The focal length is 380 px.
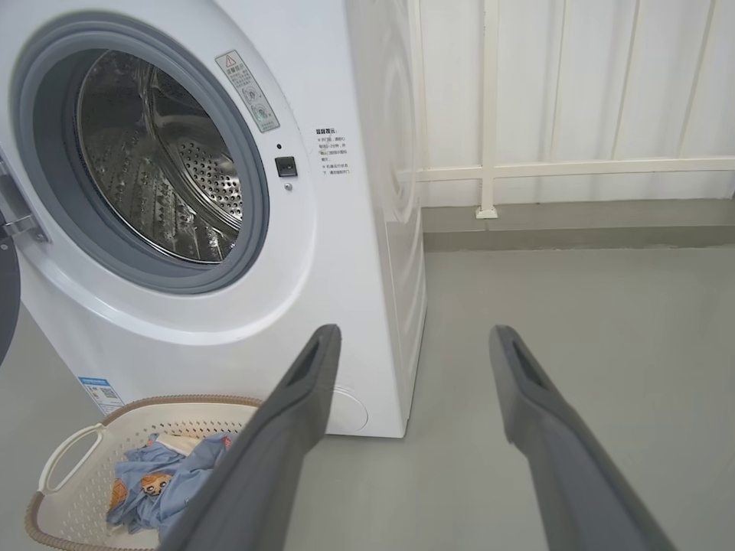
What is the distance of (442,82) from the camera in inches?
42.48

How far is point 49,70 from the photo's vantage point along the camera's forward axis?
1.409 ft

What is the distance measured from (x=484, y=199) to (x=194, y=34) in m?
0.957

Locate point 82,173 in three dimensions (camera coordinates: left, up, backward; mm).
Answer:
(397, 143, -555)

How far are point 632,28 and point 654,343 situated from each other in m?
0.802

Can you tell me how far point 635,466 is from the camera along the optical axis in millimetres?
518

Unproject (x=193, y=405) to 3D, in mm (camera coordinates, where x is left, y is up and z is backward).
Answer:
(265, -198, -606)

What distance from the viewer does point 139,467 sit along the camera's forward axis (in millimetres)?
561

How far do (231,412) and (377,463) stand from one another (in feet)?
0.777

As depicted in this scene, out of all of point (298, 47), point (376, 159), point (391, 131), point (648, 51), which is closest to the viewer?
point (298, 47)

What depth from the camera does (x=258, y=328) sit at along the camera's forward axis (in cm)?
54.5

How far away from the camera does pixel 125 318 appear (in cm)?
60.1

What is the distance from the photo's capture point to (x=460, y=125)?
3.689 feet

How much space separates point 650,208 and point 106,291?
4.629ft

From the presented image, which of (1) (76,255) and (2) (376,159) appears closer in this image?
(2) (376,159)

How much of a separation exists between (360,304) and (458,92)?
34.38 inches

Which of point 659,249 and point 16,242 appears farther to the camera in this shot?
point 659,249

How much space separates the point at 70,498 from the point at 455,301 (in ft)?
2.606

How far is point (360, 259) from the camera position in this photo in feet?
1.455

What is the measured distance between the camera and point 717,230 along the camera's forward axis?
98.9cm

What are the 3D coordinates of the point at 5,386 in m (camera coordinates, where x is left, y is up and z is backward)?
(0.844, -0.261, -0.927)

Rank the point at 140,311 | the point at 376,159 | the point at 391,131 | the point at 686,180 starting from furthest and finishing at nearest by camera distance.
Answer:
the point at 686,180 → the point at 140,311 → the point at 391,131 → the point at 376,159

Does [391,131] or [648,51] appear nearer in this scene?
[391,131]
